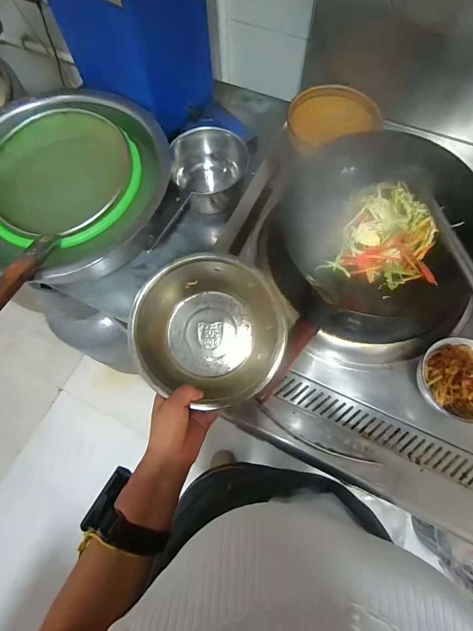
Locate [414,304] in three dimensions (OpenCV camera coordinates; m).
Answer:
(0.334, -0.021, 0.615)

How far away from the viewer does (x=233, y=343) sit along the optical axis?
495 millimetres

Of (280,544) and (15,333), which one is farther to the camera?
(15,333)

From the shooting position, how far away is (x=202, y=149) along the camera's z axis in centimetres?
65.2

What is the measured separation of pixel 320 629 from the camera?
0.620ft

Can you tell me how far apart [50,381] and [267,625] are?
1.770m

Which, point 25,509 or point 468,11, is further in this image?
point 25,509

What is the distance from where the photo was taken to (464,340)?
55.3cm

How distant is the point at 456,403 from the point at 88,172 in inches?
32.96

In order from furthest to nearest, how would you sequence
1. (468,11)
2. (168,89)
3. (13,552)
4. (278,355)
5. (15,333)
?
(15,333)
(13,552)
(468,11)
(168,89)
(278,355)

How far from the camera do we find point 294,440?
0.531 metres

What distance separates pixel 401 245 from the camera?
0.629m

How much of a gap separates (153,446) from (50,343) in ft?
4.985

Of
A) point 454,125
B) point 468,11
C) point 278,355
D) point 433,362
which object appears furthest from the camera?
point 454,125

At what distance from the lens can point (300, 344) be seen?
0.483 m

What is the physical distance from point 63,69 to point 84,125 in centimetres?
60.4

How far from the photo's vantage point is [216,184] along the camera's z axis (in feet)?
2.570

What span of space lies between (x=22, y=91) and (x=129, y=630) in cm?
111.4

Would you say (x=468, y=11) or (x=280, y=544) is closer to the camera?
(x=280, y=544)

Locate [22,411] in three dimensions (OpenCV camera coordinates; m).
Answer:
(-1.031, 0.462, 1.577)

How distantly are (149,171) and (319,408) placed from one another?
54.5 cm

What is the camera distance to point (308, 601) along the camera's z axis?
0.668 ft

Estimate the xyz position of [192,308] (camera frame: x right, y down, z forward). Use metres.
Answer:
(-0.065, -0.010, 0.487)
